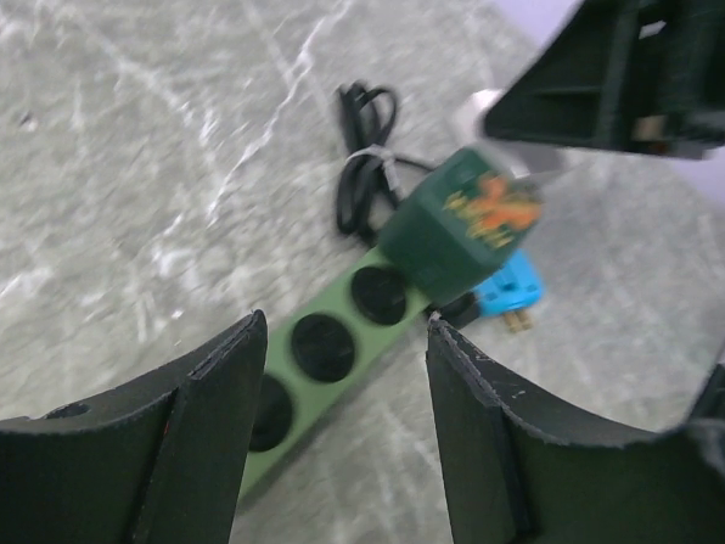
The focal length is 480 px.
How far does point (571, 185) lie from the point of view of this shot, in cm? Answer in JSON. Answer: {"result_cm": 47.5}
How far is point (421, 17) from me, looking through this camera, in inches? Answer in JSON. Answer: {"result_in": 22.1}
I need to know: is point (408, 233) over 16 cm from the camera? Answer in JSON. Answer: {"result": true}
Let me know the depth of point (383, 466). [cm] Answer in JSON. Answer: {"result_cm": 25.6}
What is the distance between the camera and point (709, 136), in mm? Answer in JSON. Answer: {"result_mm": 206}
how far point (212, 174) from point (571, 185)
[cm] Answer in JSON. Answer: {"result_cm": 34.8}
